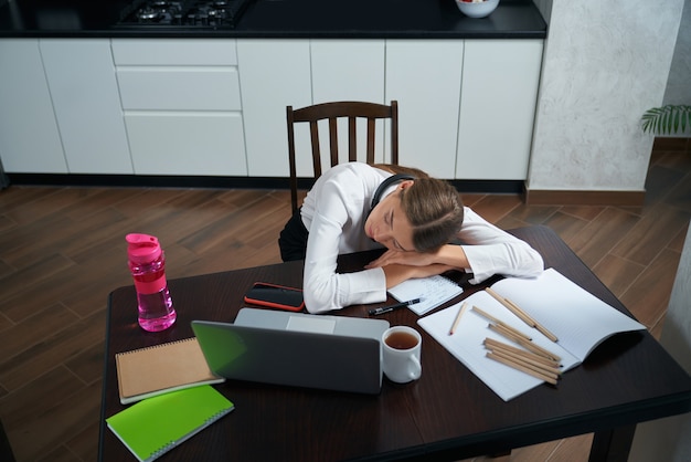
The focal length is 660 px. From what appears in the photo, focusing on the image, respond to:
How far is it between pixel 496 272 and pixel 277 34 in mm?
2084

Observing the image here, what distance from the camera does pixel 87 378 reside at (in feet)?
8.30

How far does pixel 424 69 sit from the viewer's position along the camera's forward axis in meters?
3.39

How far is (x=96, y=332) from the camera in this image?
2.76 m

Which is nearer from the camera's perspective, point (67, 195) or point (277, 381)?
point (277, 381)

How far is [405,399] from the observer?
4.52 feet

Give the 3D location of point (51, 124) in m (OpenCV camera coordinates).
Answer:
(-1.64, -0.59, 3.68)

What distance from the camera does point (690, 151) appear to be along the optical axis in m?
4.13

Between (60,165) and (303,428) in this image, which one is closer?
(303,428)

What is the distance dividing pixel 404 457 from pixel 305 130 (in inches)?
98.3

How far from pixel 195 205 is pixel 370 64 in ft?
4.08

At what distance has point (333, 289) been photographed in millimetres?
1605

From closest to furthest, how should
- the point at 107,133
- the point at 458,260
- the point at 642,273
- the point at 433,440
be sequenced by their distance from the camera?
the point at 433,440, the point at 458,260, the point at 642,273, the point at 107,133

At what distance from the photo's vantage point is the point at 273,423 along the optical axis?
1.32m

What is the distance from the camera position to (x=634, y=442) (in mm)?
1953

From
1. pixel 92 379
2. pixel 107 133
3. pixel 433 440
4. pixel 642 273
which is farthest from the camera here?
pixel 107 133

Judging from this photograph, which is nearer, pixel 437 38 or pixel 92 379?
pixel 92 379

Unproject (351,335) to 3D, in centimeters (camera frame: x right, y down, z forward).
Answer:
(1, 21, 136)

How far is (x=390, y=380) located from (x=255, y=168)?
98.3 inches

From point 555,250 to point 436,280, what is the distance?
0.39 metres

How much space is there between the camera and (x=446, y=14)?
351 cm

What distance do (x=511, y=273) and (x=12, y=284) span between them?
239cm

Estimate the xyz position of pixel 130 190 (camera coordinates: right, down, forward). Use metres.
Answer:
(-1.26, -0.24, 3.88)
